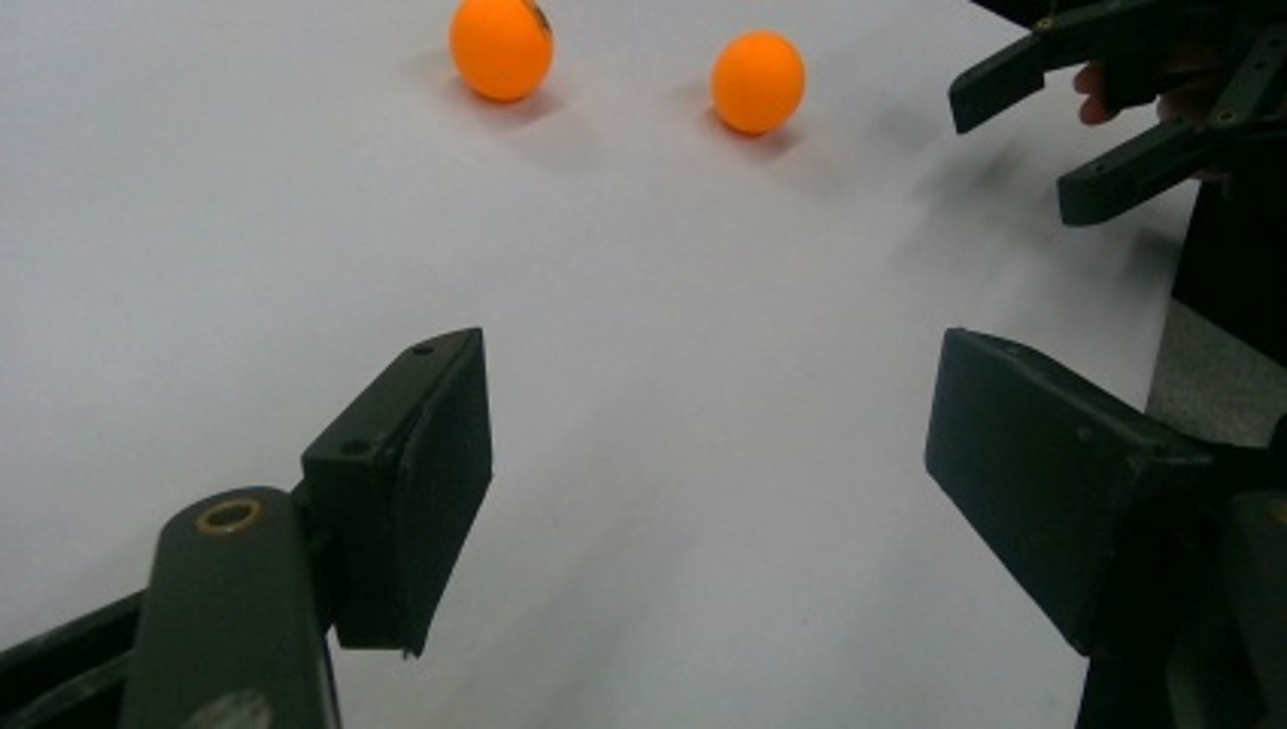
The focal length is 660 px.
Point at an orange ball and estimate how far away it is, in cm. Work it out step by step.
Position in the image: (502, 37)
Edges: (450, 50), (550, 50)
Span in pixels = 550 − 450 = 100 px
Physical span ≈ 3.8 cm
Distance = focal length × physical span ÷ span in pixels = 660 × 3.8 ÷ 100 = 25.1 cm
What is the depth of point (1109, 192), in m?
0.22
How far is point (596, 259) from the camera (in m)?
0.23
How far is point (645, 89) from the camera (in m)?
0.30
